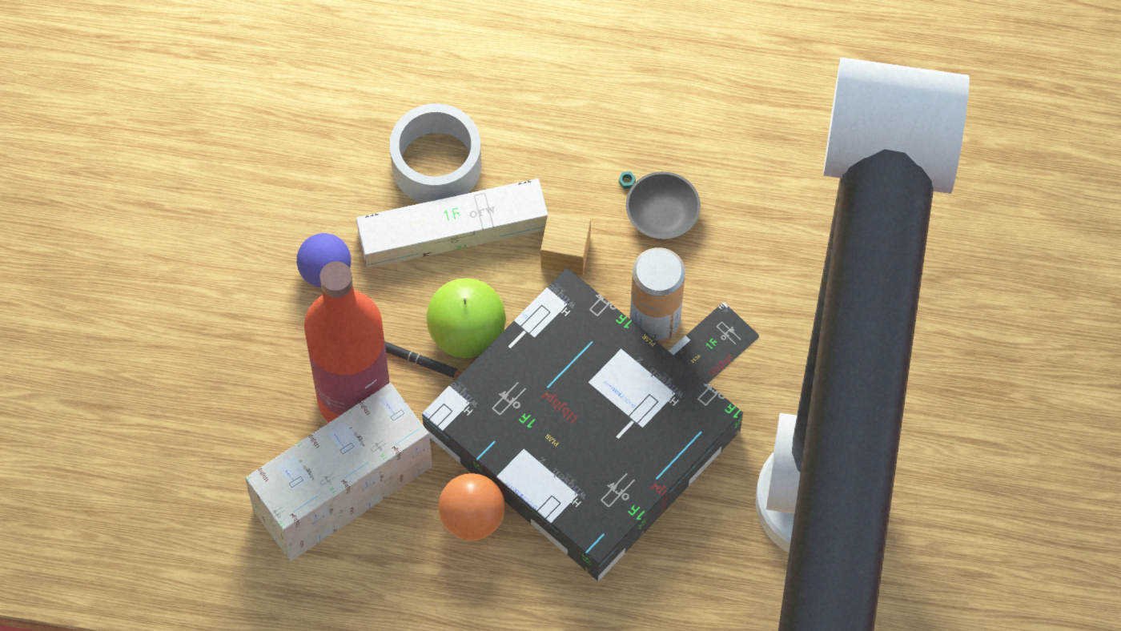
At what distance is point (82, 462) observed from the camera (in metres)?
3.227

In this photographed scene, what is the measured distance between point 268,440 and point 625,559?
38.6 cm

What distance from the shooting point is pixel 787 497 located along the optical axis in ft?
10.132

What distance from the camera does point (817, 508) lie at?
8.096 feet

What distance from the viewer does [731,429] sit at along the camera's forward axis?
3.203 metres

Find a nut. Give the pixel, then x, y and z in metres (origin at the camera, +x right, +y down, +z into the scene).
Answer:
[627, 175], at (0.071, -0.148, 3.354)

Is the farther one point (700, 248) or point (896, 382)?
point (700, 248)

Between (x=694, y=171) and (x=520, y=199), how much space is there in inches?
7.64

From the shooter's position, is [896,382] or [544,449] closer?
[896,382]

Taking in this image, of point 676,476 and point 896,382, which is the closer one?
point 896,382

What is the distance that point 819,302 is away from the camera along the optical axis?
9.209ft

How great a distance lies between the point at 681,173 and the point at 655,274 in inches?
8.89

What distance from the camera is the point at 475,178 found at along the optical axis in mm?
3343

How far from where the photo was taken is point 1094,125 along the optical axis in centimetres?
338.5

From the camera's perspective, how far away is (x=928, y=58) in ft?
11.209

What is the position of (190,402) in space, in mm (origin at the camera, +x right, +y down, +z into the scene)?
(-380, 89, 3254)

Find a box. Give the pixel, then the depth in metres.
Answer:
[339, 472], 3.123 metres

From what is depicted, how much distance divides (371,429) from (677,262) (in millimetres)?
349

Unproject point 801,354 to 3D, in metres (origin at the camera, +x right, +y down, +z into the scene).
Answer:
(0.249, 0.040, 3.277)
